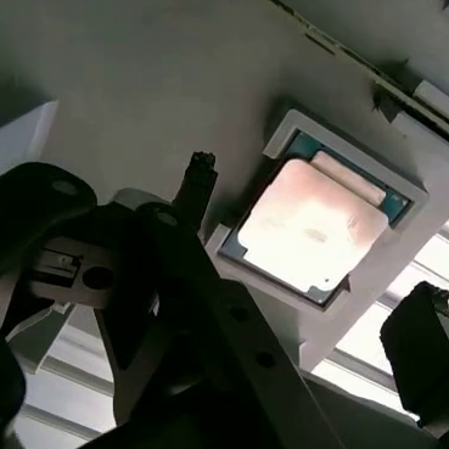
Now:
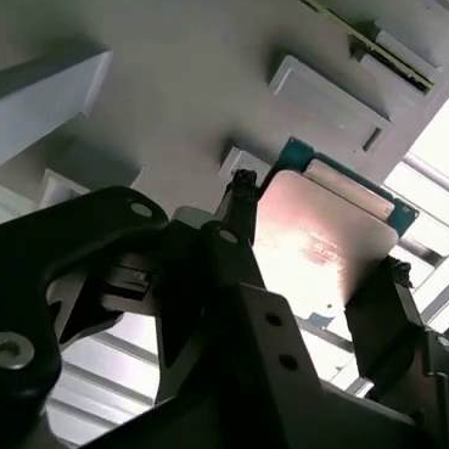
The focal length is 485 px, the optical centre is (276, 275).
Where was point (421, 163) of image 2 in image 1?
out of view
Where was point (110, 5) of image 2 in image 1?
[53, 43]
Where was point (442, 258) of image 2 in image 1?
out of view
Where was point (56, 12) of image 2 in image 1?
out of view
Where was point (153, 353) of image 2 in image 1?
hidden
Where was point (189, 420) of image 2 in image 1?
on the gripper
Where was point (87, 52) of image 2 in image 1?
[22, 108]
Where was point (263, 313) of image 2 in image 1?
on the gripper
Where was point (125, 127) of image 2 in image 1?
hidden
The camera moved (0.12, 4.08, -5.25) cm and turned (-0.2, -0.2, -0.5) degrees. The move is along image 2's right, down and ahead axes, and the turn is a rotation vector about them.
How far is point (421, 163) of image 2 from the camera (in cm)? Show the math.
In image 1: out of view, so can't triangulate
Depth by eye ≈ 24.8 cm
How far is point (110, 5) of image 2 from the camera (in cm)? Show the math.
In image 1: (53, 43)
Lens distortion: small
Corrected for the turn = (53, 43) rotated by (0.2, 0.2, 0.5) degrees = (57, 39)
Shift in x = 57 − 110 = -53 px
Pixels from centre = 57 − 276 = -219 px
Depth = (focal length × move right − pixels from centre × move ahead) / shift = (485 × 0.12 − (-219) × (-5.25)) / (-53) = (58.2 − 1149.75) / (-53) = -1091.55 / (-53) = 20.6 cm
